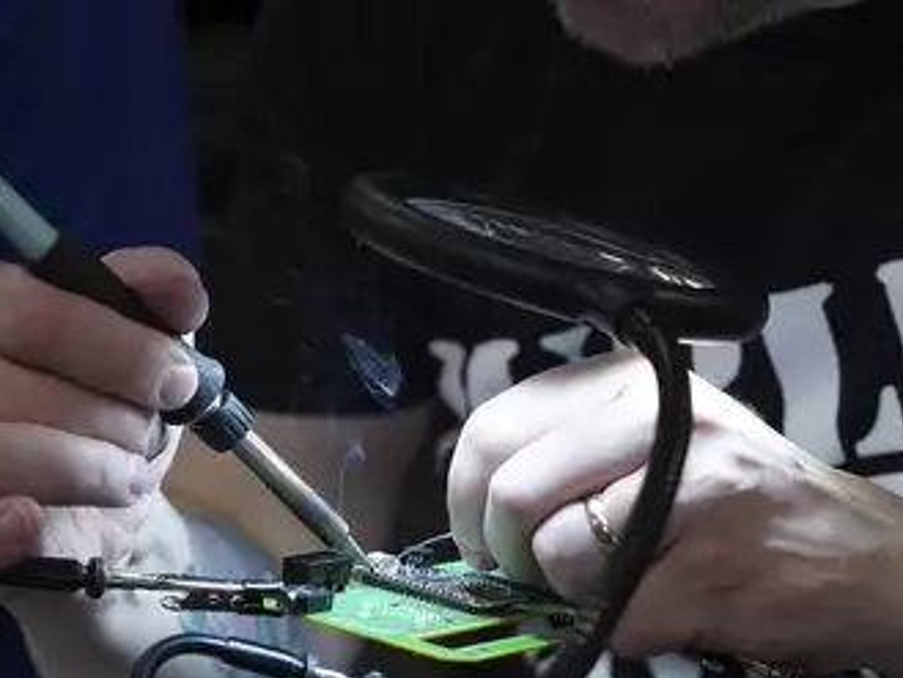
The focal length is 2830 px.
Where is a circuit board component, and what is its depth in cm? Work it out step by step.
Location: (446, 610)
Edge pixels: (311, 616), (572, 624)
Size in the image = √((572 - 311)² + (624 - 616)²) = 261 px
Actual size ≈ 8.5 cm
Distance from the camera = focal length · actual size / size in the image = 2830 · 8.5 / 261 = 92.2 cm
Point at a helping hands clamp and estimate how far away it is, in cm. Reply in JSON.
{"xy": [198, 591], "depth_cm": 94.5}
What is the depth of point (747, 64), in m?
1.195
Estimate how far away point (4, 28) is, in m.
1.326
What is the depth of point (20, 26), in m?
1.330
